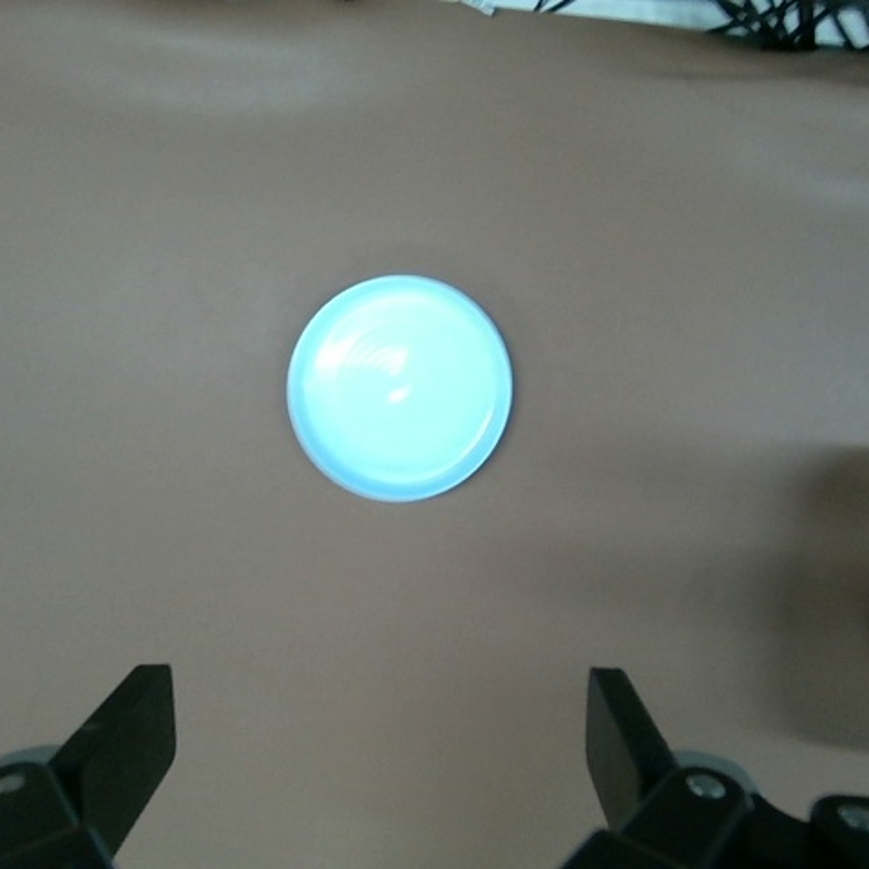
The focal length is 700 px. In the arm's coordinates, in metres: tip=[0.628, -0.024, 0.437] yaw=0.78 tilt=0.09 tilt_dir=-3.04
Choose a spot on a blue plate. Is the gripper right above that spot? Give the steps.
Blue plate: at (402, 388)
Where the gripper would land: (449, 498)
Offset right in the image ≈ -0.037 m
Offset up in the image ≈ 0.095 m
Image right, in the arm's axes = (cos(yaw), sin(yaw)) = (cos(0.78), sin(0.78)) = (0.711, 0.703)
Image up, in the arm's axes = (-sin(yaw), cos(yaw)) = (-0.703, 0.711)
Move = offset right * image right + offset up * image up = -0.037 * (0.711, 0.703) + 0.095 * (-0.703, 0.711) = (-0.093, 0.042) m
Goal = tip + move = (0.628, -0.024) + (-0.093, 0.042) = (0.535, 0.018) m
Distance to move = sqrt((-0.093)^2 + 0.042^2) = 0.102 m
Lined up (within 0.02 m)? 0.102 >= 0.02, so no
